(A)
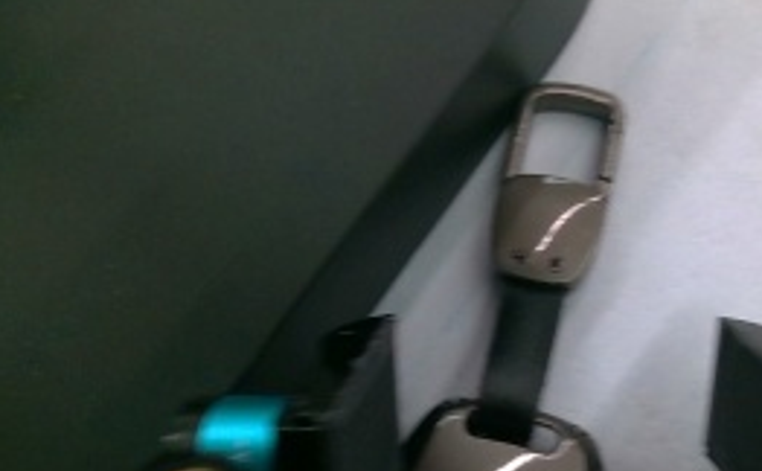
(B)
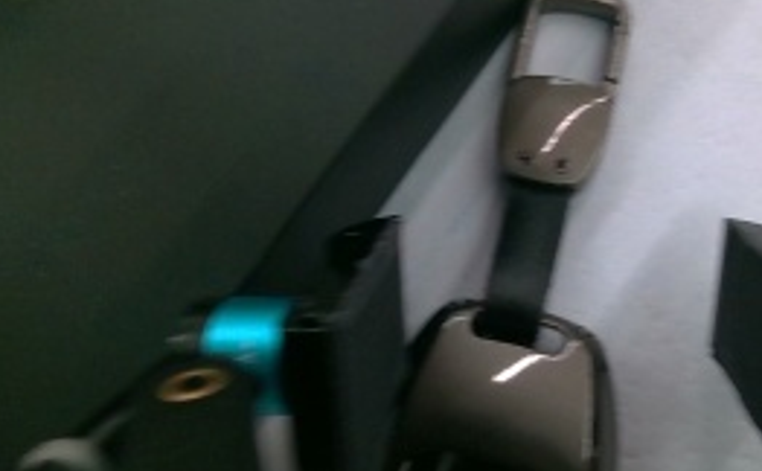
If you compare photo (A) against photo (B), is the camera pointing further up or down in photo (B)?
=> Down
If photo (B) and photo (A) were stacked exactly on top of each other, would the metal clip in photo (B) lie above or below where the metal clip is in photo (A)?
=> Above
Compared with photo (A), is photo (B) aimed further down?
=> Yes
